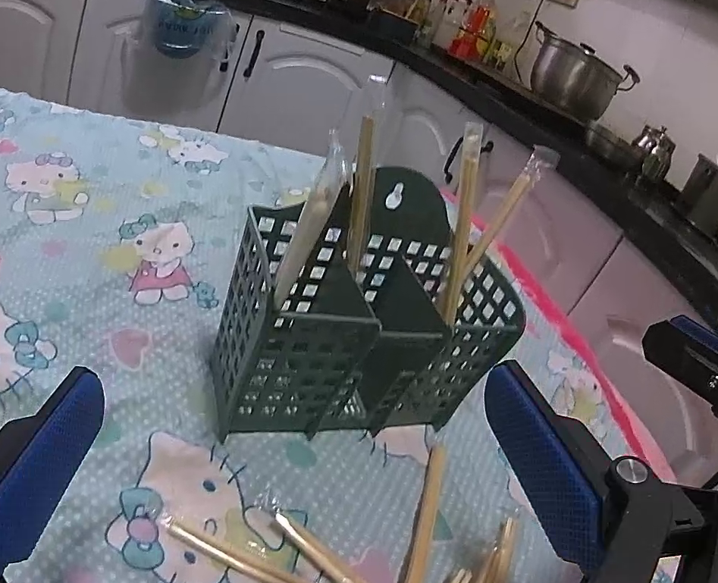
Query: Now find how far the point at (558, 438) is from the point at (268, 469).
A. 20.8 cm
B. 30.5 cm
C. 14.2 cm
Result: A
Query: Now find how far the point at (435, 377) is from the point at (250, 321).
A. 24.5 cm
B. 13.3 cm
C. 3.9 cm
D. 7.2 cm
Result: B
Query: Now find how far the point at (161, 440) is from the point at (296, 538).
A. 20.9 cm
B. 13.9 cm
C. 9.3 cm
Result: C
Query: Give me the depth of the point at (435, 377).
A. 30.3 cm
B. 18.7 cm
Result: A
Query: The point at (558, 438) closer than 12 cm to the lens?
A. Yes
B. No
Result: A
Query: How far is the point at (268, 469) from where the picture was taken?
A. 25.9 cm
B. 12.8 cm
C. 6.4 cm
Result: A
